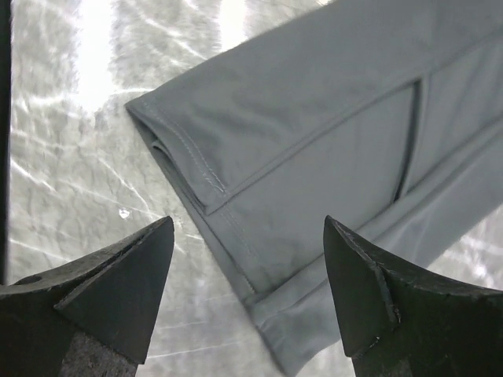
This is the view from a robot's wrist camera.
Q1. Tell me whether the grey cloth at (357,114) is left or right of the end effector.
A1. Right

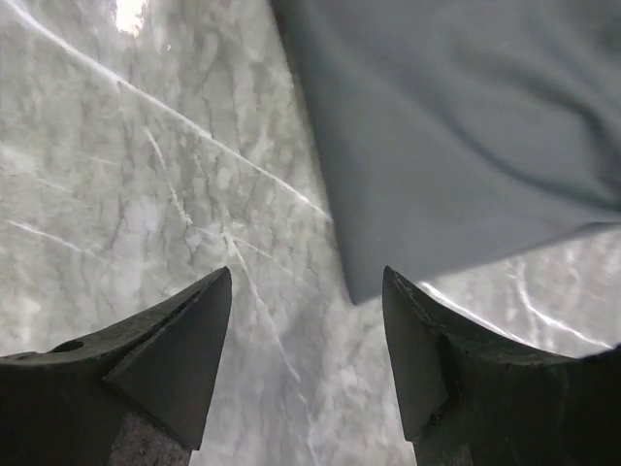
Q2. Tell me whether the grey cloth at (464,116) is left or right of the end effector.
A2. Right

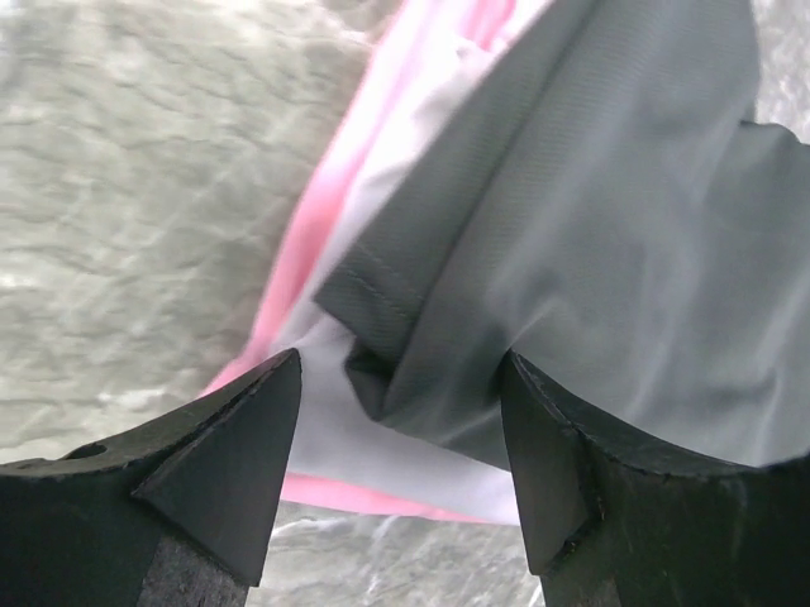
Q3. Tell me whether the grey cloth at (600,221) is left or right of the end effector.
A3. Right

